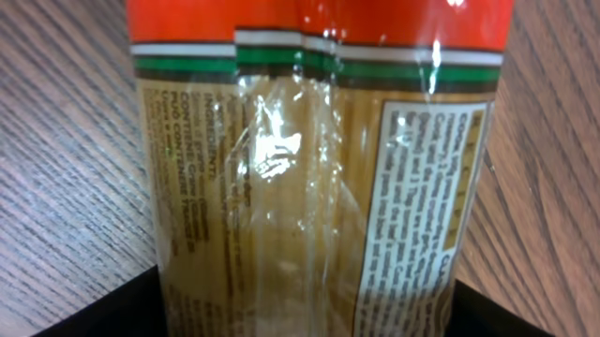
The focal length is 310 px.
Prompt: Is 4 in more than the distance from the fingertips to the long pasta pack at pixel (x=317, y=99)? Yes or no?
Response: Yes

